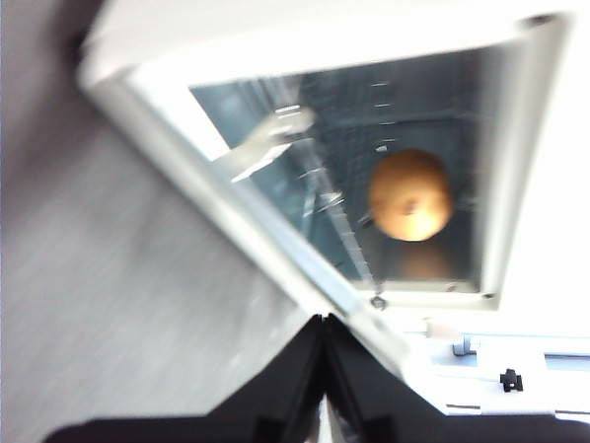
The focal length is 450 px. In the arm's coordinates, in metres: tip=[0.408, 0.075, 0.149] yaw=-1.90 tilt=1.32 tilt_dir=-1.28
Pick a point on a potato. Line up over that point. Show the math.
Potato: pixel (411, 194)
Where the gripper would land: left of the picture
Error right in the picture: about 0.171 m
Error up in the picture: about 0.100 m
Picture right, in the arm's axes = (cos(yaw), sin(yaw)) = (cos(-1.90), sin(-1.90)) = (-0.323, -0.946)
Picture up, in the arm's axes = (-sin(yaw), cos(yaw)) = (0.946, -0.323)
Move = error right * picture right + error up * picture up = 0.171 * (-0.323, -0.946) + 0.100 * (0.946, -0.323) = (0.039, -0.194) m
Goal = tip + move = (0.408, 0.075) + (0.039, -0.194) = (0.447, -0.119) m
Length of the move = sqrt(0.039^2 + (-0.194)^2) = 0.198 m
Lined up already (within 0.02 m)? 0.198 >= 0.02, so no
